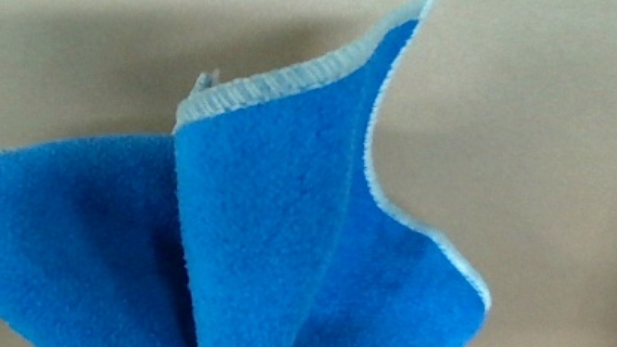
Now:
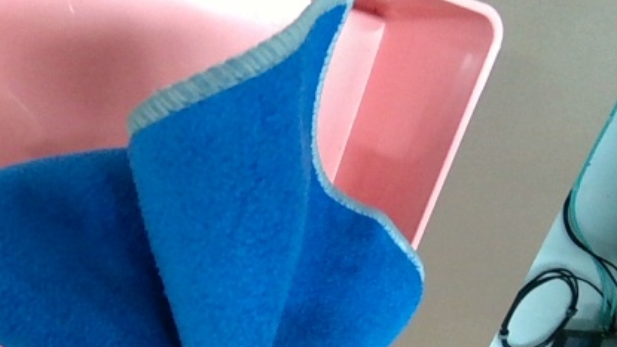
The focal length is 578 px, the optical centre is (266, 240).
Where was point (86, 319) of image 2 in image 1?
moved
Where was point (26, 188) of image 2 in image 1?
moved
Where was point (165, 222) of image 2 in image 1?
moved
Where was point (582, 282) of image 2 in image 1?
out of view
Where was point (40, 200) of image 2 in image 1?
moved
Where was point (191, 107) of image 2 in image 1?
moved
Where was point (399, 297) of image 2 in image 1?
moved
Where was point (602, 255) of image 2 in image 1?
out of view
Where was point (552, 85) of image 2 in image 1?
out of view
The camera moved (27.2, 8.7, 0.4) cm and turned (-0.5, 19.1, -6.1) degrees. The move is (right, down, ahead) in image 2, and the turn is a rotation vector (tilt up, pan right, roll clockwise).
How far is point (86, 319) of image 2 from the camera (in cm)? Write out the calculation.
In image 1: it moved, so can't triangulate
Depth: about 15.6 cm
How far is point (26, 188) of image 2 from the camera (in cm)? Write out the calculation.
In image 1: it moved, so can't triangulate
Depth: about 15.7 cm
